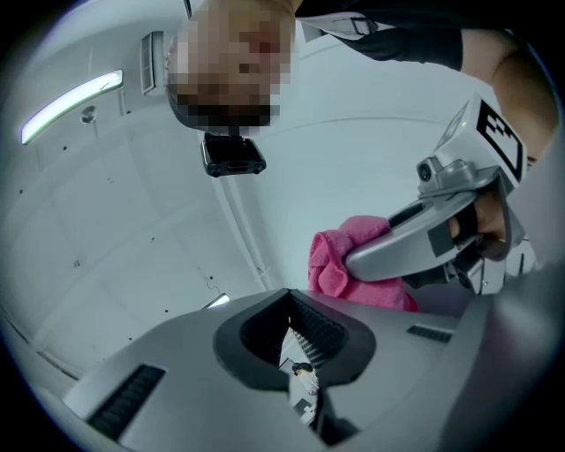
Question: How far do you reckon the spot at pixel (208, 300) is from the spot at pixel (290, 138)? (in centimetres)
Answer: 283.9 cm.

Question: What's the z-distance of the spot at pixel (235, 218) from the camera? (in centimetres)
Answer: 162.6 cm.

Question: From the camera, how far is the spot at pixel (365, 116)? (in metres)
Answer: 0.558 m.

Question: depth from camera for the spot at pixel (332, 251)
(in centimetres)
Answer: 9.1 cm.

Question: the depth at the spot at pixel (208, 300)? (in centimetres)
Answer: 213.9 cm.

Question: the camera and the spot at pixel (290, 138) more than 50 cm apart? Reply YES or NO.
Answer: YES.

